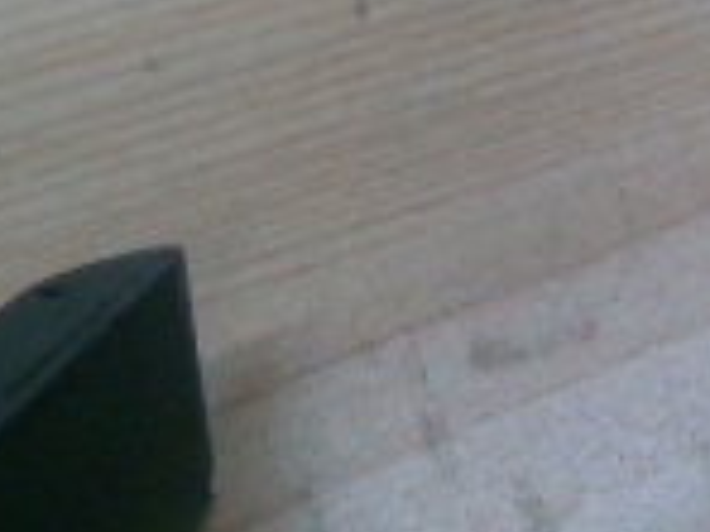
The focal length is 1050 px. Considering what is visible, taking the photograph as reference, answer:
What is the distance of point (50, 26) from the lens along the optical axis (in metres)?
0.13

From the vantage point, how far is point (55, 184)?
12.1 cm

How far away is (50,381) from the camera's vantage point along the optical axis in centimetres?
7.3

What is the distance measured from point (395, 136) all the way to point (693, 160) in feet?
0.11

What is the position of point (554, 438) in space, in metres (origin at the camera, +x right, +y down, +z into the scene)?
(0.019, 0.016, 0.097)

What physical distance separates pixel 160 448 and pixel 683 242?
5.3 cm

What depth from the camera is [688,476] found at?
0.305ft

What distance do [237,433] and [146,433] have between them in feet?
0.07

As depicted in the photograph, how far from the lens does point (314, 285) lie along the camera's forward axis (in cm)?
11.0

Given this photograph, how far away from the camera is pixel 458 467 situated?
0.323ft

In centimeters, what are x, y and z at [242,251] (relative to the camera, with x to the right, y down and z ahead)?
(-1.1, -0.2, 11.3)

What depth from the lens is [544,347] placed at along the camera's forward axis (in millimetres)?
101

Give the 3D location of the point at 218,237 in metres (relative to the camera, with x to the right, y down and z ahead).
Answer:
(-0.013, -0.003, 0.114)

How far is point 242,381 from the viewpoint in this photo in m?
0.11

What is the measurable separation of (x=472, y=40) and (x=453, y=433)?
45mm

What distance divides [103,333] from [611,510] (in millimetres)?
46

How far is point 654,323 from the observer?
0.10m

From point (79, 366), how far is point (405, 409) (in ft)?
0.12
